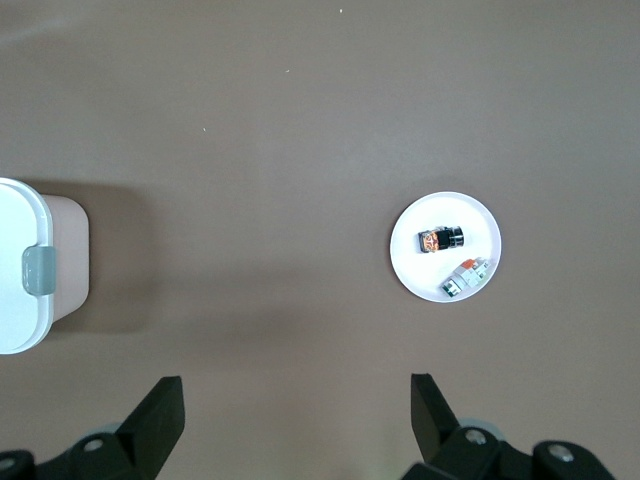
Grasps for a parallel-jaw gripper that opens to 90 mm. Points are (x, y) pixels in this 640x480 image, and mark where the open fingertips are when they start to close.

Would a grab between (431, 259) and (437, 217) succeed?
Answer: Yes

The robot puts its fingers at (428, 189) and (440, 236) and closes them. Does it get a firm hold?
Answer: No

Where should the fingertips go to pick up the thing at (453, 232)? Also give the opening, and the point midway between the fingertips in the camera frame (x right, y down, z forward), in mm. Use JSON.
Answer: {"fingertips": [[436, 222], [442, 253]], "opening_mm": 54, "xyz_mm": [196, -6, 648]}

